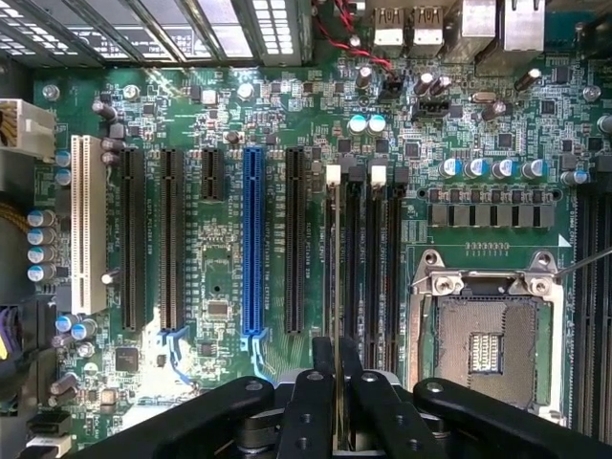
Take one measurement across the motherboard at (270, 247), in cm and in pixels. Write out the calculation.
Physical span ≈ 26.6 cm
Opposite edges: (39, 259), (576, 233)
Apparent span = √((576 - 39)² + (259 - 233)²) = 538 px
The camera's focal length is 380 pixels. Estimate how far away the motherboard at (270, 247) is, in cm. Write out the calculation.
Depth = focal length · physical span / apparent span = 380 · 26.6 / 538 = 18.8 cm
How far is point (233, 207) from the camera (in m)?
0.190
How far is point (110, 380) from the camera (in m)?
0.194
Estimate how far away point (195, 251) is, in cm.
19.1
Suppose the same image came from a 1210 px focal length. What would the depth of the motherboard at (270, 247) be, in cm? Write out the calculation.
Depth = focal length · physical span / apparent span = 1210 · 26.6 / 538 = 59.8 cm
